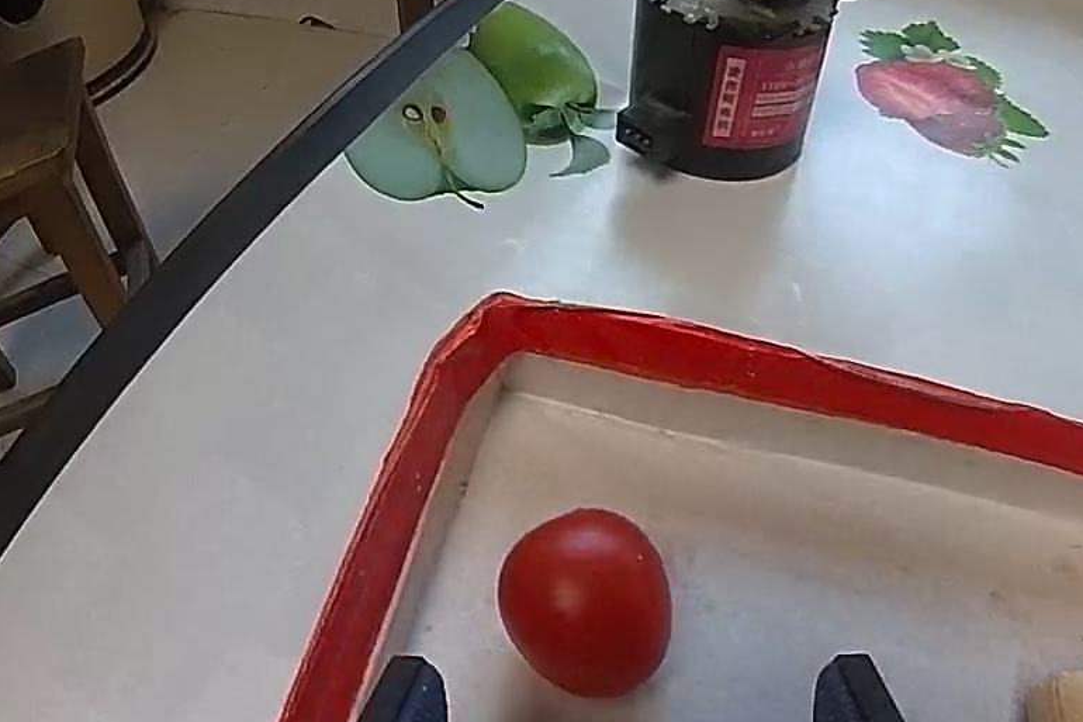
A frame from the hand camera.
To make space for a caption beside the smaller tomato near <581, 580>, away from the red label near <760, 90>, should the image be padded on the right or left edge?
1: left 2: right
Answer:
1: left
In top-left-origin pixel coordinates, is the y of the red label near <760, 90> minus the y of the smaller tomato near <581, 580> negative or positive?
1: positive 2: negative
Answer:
2: negative
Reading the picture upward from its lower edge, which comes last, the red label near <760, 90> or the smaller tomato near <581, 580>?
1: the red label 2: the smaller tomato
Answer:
1: the red label
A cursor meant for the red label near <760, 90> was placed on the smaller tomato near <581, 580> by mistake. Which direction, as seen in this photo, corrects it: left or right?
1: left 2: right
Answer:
2: right
